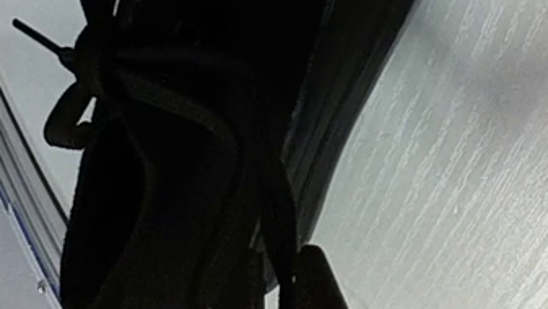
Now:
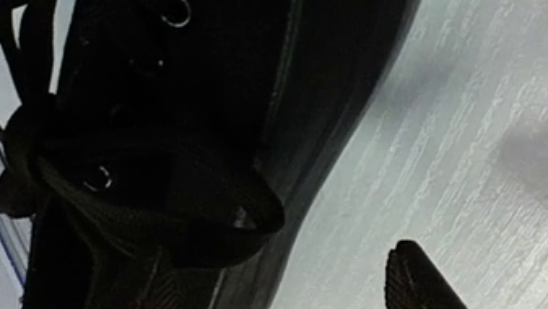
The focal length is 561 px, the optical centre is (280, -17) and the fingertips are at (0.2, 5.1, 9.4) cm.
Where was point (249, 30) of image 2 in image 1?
out of view
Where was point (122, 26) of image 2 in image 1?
out of view
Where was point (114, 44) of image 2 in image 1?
out of view
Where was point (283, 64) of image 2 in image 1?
out of view
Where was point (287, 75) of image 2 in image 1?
out of view
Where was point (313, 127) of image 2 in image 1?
[359, 37]
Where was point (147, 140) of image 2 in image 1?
[208, 53]
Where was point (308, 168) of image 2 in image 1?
[352, 83]
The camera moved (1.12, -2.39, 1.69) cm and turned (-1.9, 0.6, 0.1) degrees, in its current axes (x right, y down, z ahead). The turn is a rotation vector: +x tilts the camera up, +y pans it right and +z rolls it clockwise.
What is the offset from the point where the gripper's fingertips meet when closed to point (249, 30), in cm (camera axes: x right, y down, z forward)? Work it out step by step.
In image 1: out of view, so can't triangulate
Estimated depth ~ 11.5 cm
Right of the camera = (x - centre x) * depth / focal length = (249 - 280) * 11.5 / 561 = -0.6 cm
Down from the camera = (y - centre y) * depth / focal length = (30 - (-17)) * 11.5 / 561 = 1.0 cm
From the fingertips = (right, down, depth) - fingertips = (-0.6, 1.0, 11.5) - (0.2, 5.1, 9.4) = (-0.8, -4.1, 2.1) cm
Would closing now pinch that exact spot? no
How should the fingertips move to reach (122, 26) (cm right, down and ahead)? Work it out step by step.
In image 1: out of view, so can't triangulate
Estimated depth ~ 12.7 cm
Right of the camera = (x - centre x) * depth / focal length = (122 - 280) * 12.7 / 561 = -3.6 cm
Down from the camera = (y - centre y) * depth / focal length = (26 - (-17)) * 12.7 / 561 = 1.0 cm
From the fingertips = (right, down, depth) - fingertips = (-3.6, 1.0, 12.7) - (0.2, 5.1, 9.4) = (-3.8, -4.1, 3.3) cm
Would closing now pinch that exact spot? no
